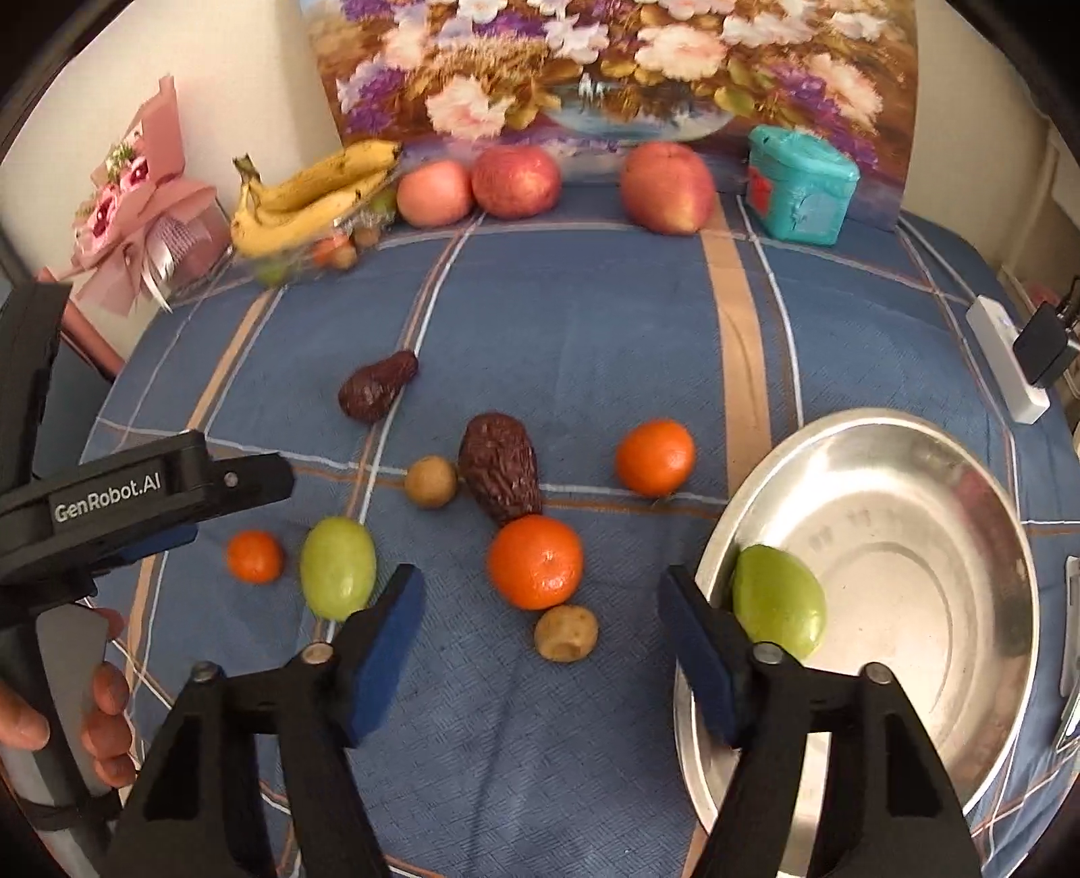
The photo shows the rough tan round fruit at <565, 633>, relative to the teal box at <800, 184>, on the left.
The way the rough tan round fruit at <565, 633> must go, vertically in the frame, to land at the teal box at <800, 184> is up.
